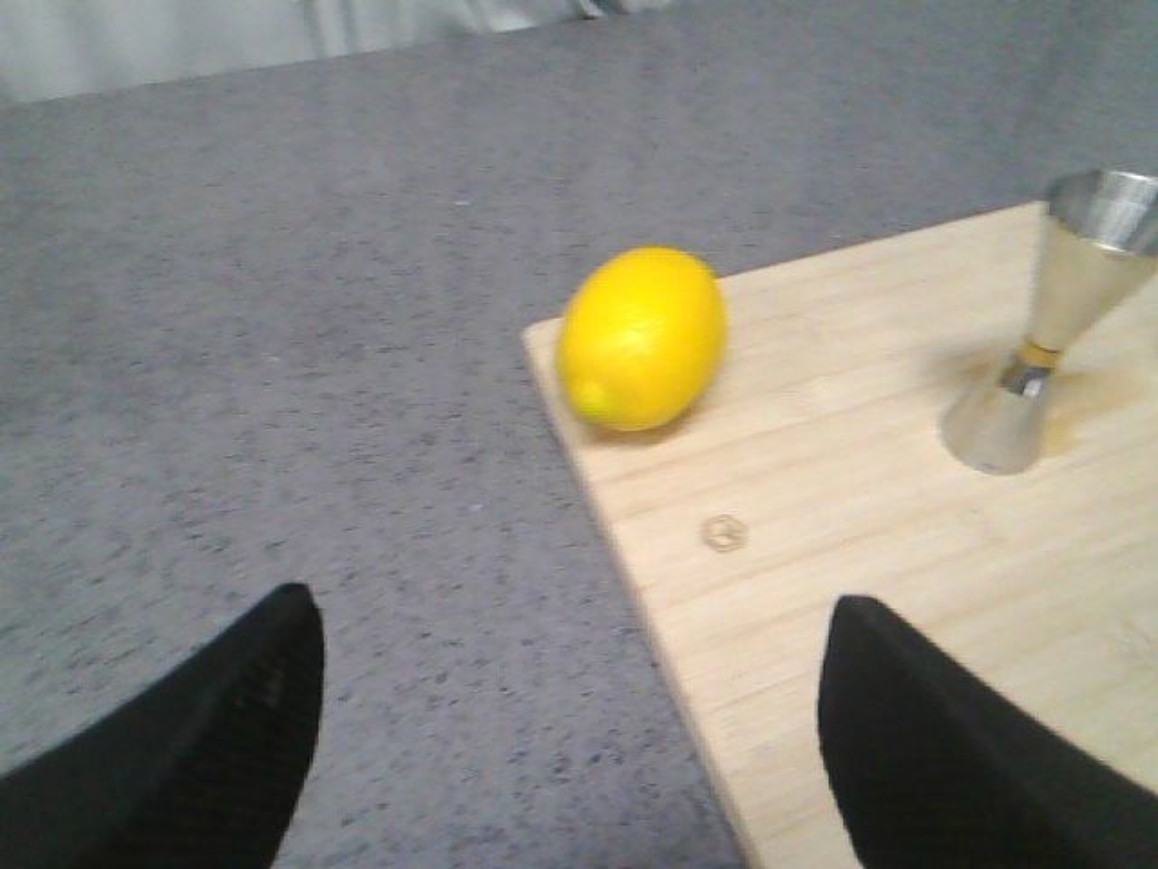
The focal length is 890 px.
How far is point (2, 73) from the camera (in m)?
0.572
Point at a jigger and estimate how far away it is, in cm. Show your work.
Pixel: (1099, 225)
Opposite edges: (991, 471), (1128, 174)
Span in the image = √((1128 - 991)² + (471 - 174)²) = 327 px
Real span ≈ 12.1 cm
Depth = focal length · real span / span in the image = 890 · 12.1 / 327 = 32.9 cm
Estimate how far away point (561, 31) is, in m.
0.655
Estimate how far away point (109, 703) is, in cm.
31.4
